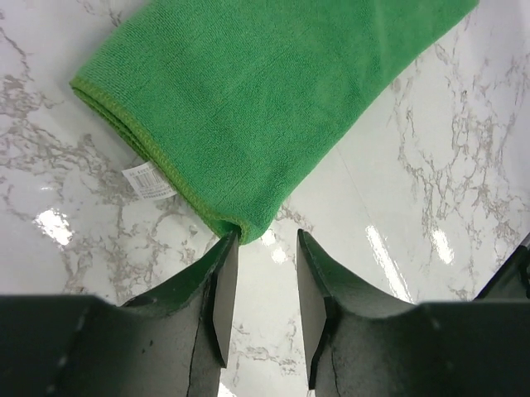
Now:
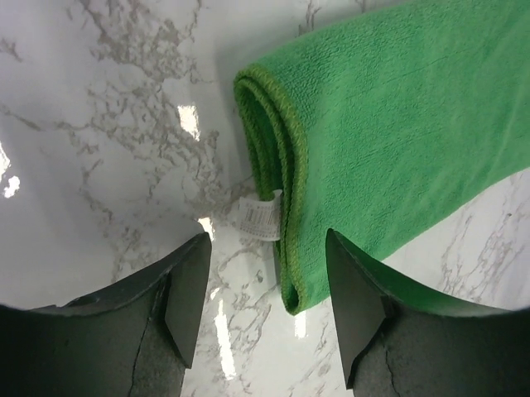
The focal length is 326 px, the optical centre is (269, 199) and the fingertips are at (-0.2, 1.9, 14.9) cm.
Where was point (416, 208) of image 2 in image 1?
[313, 123]
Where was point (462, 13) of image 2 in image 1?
out of view
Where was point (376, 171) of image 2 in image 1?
[242, 108]
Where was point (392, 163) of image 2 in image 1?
[255, 96]
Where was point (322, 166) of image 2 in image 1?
[179, 124]
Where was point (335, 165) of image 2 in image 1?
[194, 119]
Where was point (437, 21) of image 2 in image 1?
out of view
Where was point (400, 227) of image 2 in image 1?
[304, 143]
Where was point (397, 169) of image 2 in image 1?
[264, 99]
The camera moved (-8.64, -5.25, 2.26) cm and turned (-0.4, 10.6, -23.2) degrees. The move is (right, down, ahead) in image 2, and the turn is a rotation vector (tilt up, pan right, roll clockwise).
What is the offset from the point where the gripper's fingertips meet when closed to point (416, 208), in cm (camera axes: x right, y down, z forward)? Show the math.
In image 1: (313, 123)
Lens distortion: small
Corrected for the turn = (313, 123) rotated by (0.4, -10.6, 23.2) degrees = (280, 133)
Shift in x = 280 - 416 = -136 px
Pixels from centre = 280 - 269 = 11 px
Depth = (focal length * move right - pixels from centre * move ahead) / shift = (326 * (-8.64) - 11 * 2.26) / (-136) = (-2816.64 - 24.86) / (-136) = -2841.5 / (-136) = 20.9 cm
Right of the camera = (x - centre x) * depth / focal length = (416 - 269) * 20.9 / 326 = 9.4 cm
Down from the camera = (y - centre y) * depth / focal length = (208 - 199) * 20.9 / 326 = 0.6 cm
Offset = (right, down, depth) - fingertips = (9.4, 0.6, 20.9) - (-0.2, 1.9, 14.9) = (9.6, -1.3, 6.0) cm
Between the fingers? no
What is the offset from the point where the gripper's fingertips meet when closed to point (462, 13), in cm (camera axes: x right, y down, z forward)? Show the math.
In image 1: out of view, so can't triangulate
Depth ~ 15.8 cm
Right of the camera ~ 9.5 cm
Down from the camera ~ -9.2 cm
Offset = (right, down, depth) - fingertips = (9.5, -9.2, 15.8) - (-0.2, 1.9, 14.9) = (9.7, -11.1, 0.9) cm
Between the fingers? no
